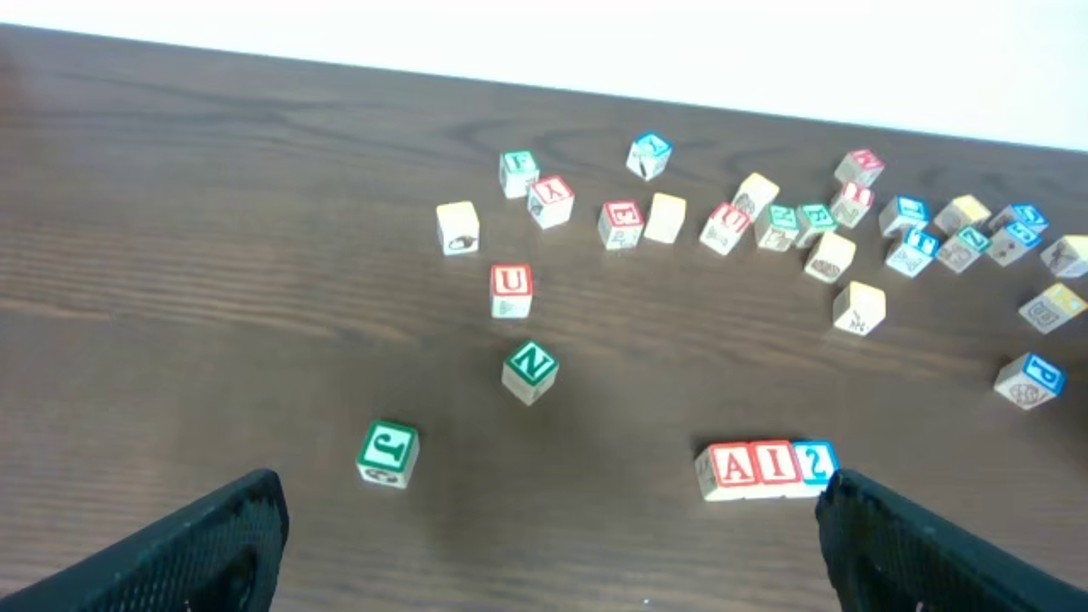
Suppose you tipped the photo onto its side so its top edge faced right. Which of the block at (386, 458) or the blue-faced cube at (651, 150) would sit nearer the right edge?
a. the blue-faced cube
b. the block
a
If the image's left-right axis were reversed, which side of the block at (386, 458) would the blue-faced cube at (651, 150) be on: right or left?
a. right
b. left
b
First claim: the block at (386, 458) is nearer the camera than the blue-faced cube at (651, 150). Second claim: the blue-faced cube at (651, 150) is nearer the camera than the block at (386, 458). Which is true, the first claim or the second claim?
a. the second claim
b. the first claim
b
